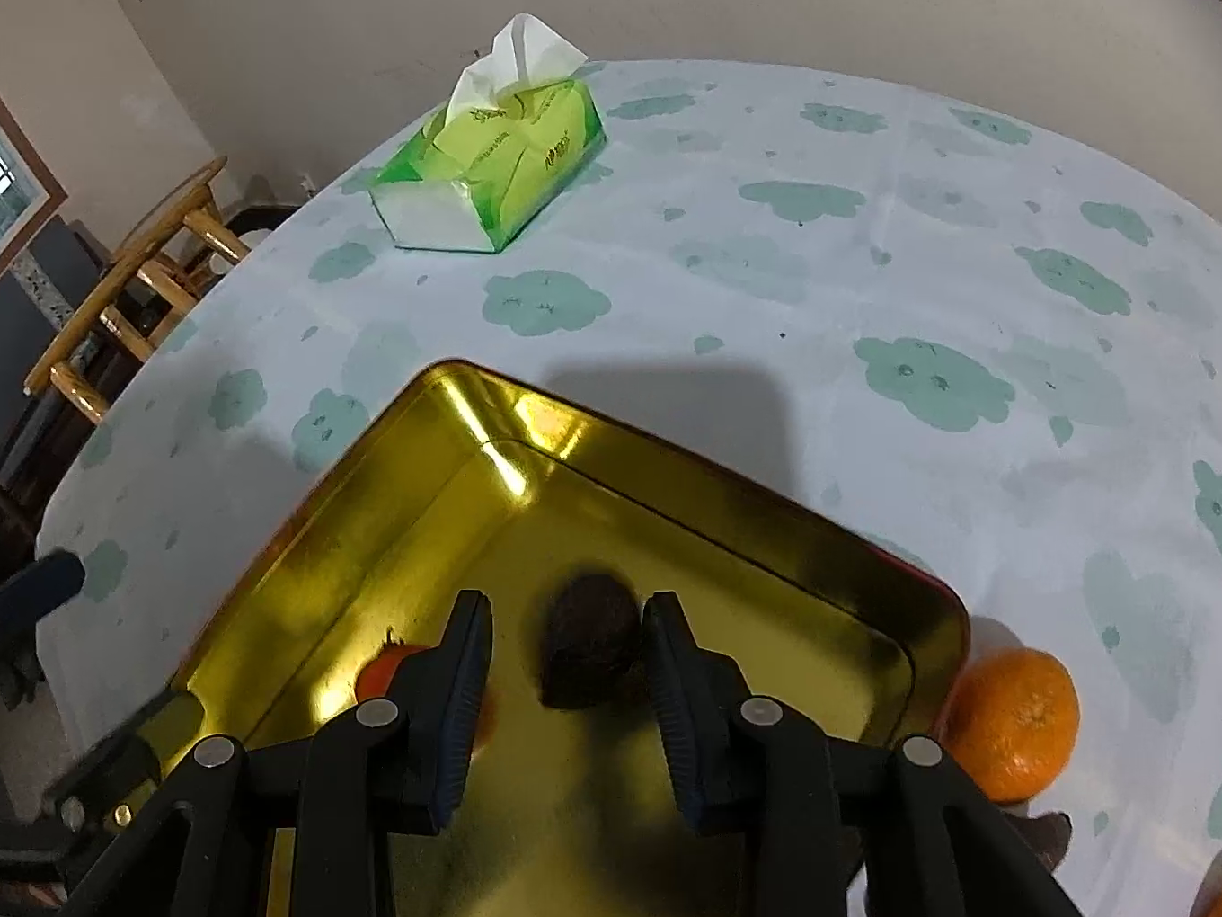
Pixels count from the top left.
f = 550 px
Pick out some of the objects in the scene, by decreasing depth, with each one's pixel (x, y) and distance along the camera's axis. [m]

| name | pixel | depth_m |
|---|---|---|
| wooden chair | [191, 206] | 0.637 |
| green tissue pack | [513, 132] | 0.277 |
| red tomato | [374, 680] | 0.145 |

